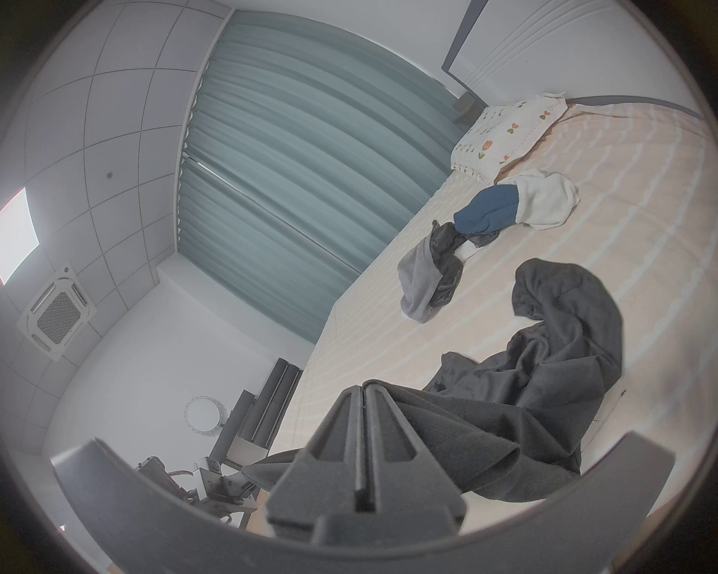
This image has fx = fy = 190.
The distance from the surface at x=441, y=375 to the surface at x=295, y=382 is 2.68 m.
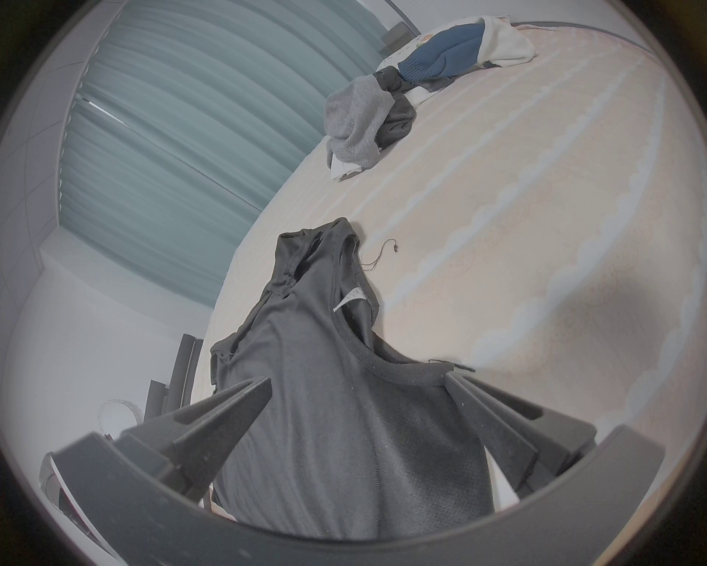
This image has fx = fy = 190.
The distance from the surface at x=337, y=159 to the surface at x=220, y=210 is 1.57 m.
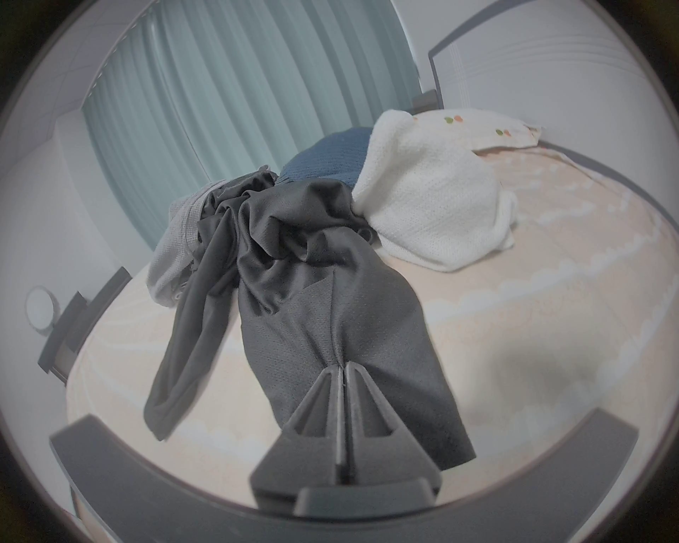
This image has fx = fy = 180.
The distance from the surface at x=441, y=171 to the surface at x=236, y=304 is 0.21 m.
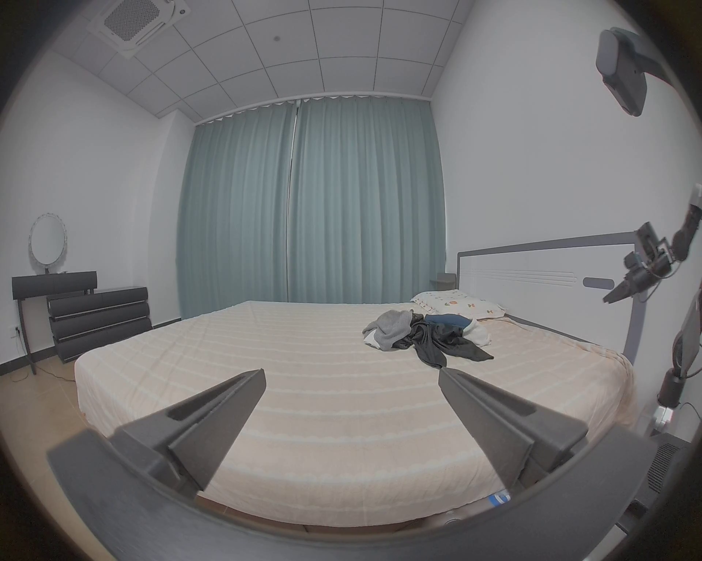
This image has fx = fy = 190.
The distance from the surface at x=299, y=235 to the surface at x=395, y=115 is 1.85 m.
